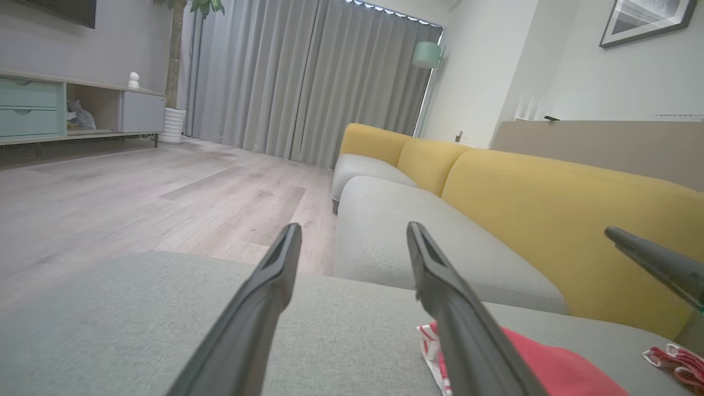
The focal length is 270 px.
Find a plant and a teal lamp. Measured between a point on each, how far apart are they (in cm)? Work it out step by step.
Plant: pixel (174, 61), depth ≈ 263.0 cm
Teal lamp: pixel (429, 58), depth ≈ 287.3 cm
Offset in the image plane ≈ 261.7 cm
Depth offset = 287.3 - 263.0 = 24.3 cm
Distance = √(offset in the image plane² + depth offset²) = √(261.7² + 24.3²) = 262.8 cm
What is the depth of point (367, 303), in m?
0.379
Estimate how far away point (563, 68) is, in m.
1.630
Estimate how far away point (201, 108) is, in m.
3.374
